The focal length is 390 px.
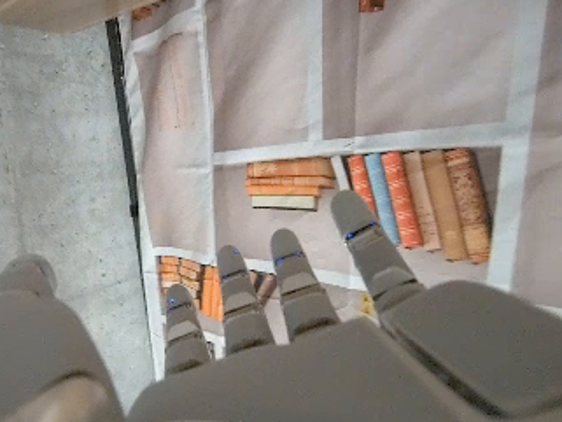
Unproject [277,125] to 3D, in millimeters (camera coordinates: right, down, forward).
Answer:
(-11, -105, 559)

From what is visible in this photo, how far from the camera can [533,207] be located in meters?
0.44

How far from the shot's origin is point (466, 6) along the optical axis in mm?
446

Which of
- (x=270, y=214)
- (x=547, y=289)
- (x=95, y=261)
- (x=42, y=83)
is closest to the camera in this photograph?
(x=547, y=289)

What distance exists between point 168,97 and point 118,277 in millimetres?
399

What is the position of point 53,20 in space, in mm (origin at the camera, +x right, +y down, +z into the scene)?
(-387, -307, 616)

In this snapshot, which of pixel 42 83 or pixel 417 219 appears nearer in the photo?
pixel 417 219

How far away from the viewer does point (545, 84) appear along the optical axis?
0.43m

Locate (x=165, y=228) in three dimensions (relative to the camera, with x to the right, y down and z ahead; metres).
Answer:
(-0.216, 0.029, 0.707)

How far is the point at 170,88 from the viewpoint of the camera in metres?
0.65

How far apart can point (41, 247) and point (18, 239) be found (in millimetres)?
49

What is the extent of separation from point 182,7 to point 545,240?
52.2 centimetres

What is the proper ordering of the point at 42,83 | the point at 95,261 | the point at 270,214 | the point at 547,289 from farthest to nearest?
1. the point at 95,261
2. the point at 42,83
3. the point at 270,214
4. the point at 547,289

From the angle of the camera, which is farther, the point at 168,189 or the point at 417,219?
the point at 168,189

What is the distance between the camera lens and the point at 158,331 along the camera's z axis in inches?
31.39

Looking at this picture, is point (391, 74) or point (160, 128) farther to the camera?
point (160, 128)

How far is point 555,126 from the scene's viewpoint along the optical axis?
0.43 metres

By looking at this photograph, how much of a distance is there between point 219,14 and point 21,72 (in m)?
0.38

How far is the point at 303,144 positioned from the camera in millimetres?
547

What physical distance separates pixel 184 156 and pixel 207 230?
12.2 centimetres

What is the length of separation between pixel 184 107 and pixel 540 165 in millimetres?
444

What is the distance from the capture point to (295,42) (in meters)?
0.53

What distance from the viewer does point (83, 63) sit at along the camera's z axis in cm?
74.2
